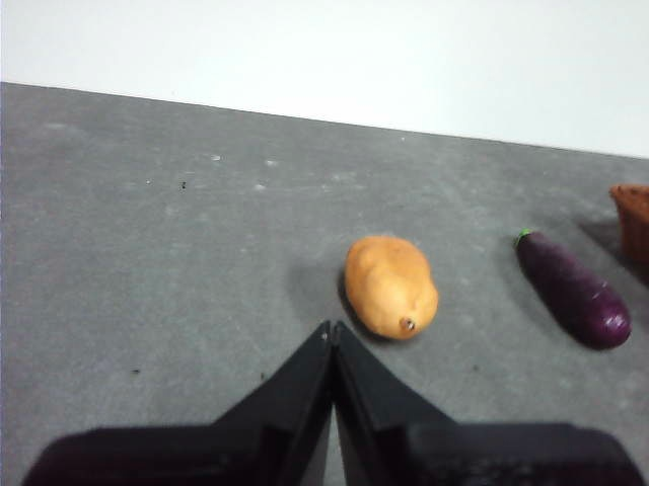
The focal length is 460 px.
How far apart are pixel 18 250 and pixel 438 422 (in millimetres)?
356

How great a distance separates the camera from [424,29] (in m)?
0.675

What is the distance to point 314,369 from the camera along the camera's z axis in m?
0.101

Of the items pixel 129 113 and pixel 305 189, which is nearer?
pixel 305 189

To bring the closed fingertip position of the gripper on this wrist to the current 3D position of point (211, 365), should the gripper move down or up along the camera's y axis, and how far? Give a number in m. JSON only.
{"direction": "down", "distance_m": 0.046}

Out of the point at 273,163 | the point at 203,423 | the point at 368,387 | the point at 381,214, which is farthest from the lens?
the point at 273,163

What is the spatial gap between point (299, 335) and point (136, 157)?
1.001ft

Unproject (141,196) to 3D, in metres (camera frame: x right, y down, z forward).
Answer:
(-0.177, -0.044, 0.430)

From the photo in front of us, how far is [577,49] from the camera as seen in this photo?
2.394 feet

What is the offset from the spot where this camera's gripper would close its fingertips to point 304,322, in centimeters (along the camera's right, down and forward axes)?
(-1.9, 2.9, 19.3)

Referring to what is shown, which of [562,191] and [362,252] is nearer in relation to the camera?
[362,252]

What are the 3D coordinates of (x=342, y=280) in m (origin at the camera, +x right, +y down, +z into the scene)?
(0.008, 0.031, 0.376)

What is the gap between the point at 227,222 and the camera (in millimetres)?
420

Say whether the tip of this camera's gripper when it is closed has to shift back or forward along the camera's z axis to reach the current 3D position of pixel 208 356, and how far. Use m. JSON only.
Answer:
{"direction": "forward", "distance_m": 0.149}

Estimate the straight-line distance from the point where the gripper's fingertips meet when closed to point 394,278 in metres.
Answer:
0.175

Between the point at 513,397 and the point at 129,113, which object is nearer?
the point at 513,397

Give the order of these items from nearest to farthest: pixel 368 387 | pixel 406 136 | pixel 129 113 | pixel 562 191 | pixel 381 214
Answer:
pixel 368 387, pixel 381 214, pixel 129 113, pixel 562 191, pixel 406 136

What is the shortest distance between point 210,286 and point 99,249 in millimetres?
92

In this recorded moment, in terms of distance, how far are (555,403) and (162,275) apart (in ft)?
0.933

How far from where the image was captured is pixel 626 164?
81.8cm

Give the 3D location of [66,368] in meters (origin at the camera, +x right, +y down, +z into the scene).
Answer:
(-0.148, 0.069, 0.257)

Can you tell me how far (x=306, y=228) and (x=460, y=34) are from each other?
443 mm

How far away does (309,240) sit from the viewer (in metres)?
0.419

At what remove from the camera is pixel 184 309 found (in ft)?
1.029

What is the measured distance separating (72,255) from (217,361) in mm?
149

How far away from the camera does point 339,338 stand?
11.8cm

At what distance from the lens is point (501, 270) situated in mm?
437
